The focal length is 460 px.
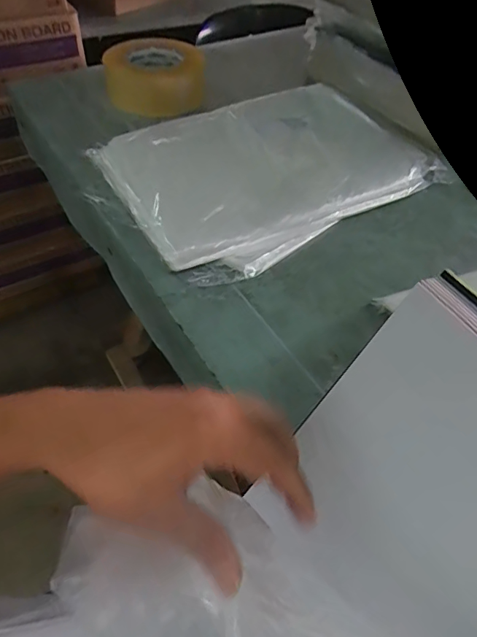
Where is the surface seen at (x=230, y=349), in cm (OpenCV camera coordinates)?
(-0.7, 2.6, 38.4)

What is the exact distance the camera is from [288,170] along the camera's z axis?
0.525 metres

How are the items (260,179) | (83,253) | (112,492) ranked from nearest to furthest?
(112,492) → (260,179) → (83,253)

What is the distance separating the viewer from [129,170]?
1.680ft

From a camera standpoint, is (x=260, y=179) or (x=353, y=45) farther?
(x=353, y=45)

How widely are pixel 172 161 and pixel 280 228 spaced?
15.5 cm

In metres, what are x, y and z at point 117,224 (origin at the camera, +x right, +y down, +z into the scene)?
(-0.125, -0.097, 0.475)

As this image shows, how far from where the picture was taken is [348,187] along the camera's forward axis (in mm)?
520

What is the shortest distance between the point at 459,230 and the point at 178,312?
33.2cm

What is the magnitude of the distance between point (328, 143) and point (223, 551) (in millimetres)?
492

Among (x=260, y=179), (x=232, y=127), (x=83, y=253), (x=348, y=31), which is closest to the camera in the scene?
(x=260, y=179)

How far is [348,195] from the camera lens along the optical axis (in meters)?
0.513

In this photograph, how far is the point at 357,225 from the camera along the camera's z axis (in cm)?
50.4

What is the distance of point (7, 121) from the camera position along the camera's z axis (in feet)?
3.607

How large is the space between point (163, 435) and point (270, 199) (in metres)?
0.339

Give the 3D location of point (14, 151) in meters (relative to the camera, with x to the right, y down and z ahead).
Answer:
(-0.560, -0.417, 1.150)

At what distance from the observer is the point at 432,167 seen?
0.566m

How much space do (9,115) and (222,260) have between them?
0.935 m

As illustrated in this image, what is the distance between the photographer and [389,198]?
53.4cm

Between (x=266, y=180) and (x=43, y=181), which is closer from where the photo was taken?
(x=266, y=180)

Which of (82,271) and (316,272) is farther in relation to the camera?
(82,271)

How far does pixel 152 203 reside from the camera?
1.549 feet

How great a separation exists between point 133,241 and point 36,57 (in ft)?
3.106
